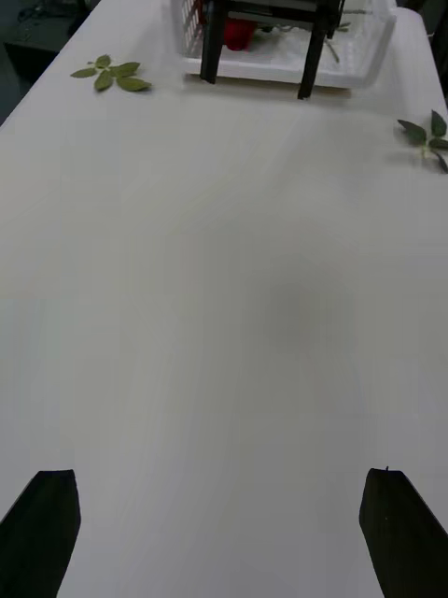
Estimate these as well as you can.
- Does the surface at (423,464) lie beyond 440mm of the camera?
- no
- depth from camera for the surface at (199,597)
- 280mm
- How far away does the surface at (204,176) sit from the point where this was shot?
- 524mm
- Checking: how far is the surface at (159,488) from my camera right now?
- 318mm
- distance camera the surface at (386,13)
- 559mm
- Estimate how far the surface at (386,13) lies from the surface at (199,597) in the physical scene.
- 777mm
